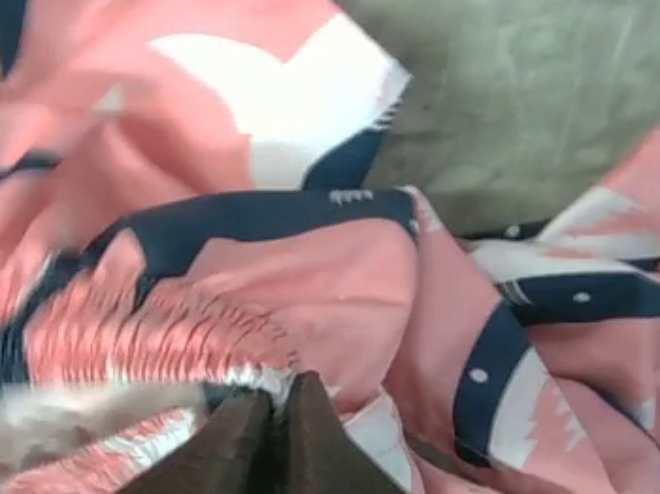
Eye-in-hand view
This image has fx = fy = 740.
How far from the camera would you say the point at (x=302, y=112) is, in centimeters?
About 20.8 centimeters.
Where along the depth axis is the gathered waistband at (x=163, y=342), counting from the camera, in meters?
0.163 meters, roughly.
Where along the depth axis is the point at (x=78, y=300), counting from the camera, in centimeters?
16.6 centimeters from the camera.
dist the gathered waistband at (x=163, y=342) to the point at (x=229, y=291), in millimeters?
My estimate is 19 millimeters.
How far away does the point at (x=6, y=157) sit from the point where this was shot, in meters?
0.184 meters from the camera.
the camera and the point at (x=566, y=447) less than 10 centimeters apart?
no
